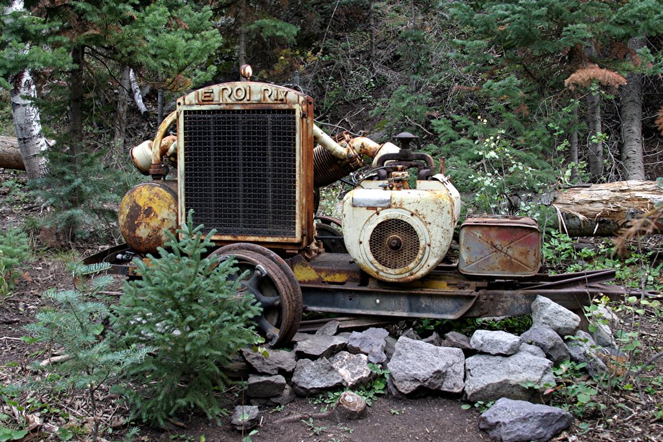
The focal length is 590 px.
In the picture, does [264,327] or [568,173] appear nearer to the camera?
[264,327]

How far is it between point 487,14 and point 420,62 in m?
3.04

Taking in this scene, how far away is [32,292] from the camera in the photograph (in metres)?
6.02

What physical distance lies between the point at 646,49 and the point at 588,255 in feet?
8.30

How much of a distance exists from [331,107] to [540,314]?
7.86 m

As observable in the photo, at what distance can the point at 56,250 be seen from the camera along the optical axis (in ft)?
23.8

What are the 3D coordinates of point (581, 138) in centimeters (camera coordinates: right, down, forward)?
(390, -129, 920)

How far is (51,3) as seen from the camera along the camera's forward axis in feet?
21.2

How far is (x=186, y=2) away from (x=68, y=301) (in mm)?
7029

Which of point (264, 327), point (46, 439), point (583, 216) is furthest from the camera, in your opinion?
point (583, 216)

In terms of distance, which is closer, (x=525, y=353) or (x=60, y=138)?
(x=525, y=353)

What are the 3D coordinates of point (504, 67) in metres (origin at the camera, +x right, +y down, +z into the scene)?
(2.37, -2.10, 8.08)

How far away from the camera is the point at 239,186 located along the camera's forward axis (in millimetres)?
4824

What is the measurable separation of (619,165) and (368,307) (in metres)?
5.71

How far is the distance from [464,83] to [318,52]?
3382 mm

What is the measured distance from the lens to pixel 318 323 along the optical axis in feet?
16.2

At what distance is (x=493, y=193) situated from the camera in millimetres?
6789

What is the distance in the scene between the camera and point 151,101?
42.8ft

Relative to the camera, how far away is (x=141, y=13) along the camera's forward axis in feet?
20.4

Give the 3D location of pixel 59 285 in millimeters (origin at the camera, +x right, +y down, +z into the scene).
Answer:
(-2858, 681, 6219)

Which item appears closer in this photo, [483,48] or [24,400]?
[24,400]

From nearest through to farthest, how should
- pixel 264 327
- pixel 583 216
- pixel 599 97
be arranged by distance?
1. pixel 264 327
2. pixel 583 216
3. pixel 599 97

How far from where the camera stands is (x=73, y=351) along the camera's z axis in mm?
3318
